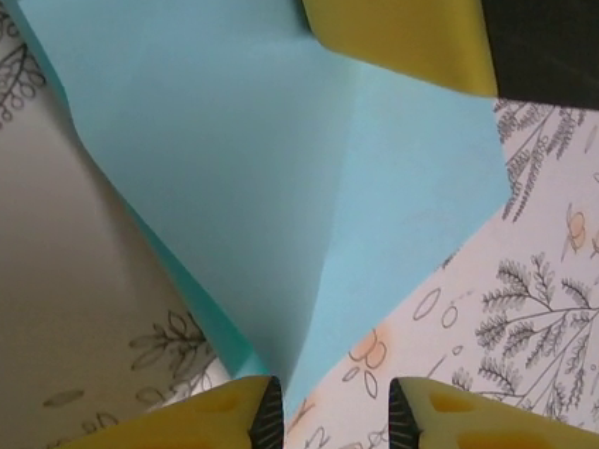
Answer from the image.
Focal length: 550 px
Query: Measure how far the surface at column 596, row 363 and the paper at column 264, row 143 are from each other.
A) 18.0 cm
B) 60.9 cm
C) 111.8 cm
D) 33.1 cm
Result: A
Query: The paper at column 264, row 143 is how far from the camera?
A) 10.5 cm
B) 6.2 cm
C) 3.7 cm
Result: A
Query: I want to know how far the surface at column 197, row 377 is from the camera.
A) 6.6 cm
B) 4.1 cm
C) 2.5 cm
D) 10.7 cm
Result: D
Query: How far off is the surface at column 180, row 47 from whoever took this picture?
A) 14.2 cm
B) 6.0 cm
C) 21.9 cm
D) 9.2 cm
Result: D
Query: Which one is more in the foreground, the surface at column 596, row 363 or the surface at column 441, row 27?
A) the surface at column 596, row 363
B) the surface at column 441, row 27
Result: B
